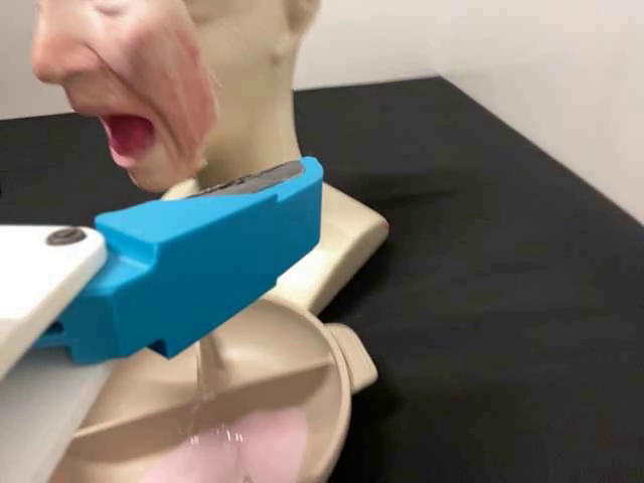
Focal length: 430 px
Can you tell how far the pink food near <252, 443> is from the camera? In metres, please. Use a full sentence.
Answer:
The pink food near <252, 443> lies at roughly 0.267 metres from the camera.
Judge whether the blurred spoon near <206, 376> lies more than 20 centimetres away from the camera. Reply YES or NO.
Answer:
YES
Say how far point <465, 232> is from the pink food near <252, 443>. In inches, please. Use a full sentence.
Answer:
The vector from point <465, 232> to the pink food near <252, 443> has a length of 11.4 inches.
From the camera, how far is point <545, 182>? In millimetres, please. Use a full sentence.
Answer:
The range from the camera to point <545, 182> is 509 millimetres.
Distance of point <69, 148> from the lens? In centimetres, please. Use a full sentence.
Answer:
Seen from the camera, point <69, 148> lies at a depth of 73.2 centimetres.
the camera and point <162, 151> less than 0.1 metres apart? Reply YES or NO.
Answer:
NO
